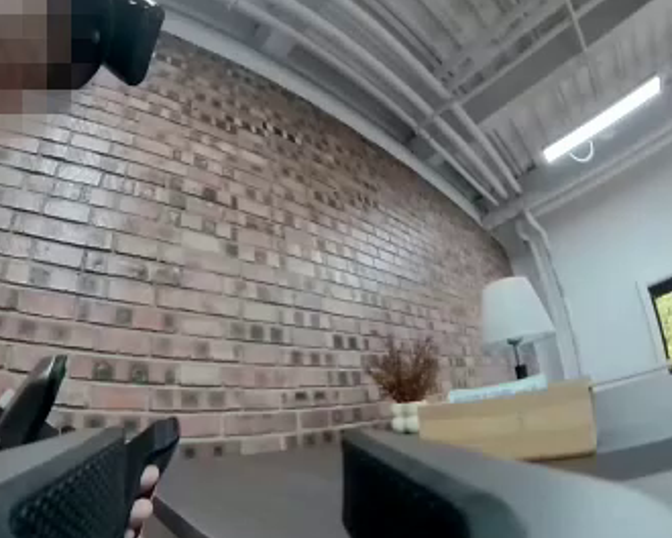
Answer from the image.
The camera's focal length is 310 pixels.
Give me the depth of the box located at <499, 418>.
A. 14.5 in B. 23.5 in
A.
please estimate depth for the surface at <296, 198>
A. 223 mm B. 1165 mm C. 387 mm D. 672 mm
B.
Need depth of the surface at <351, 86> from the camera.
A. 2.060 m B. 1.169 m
A.
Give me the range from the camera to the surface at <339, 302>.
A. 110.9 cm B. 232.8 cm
A.
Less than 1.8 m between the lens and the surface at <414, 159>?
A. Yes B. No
B.
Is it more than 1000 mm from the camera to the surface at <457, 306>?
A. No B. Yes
B.
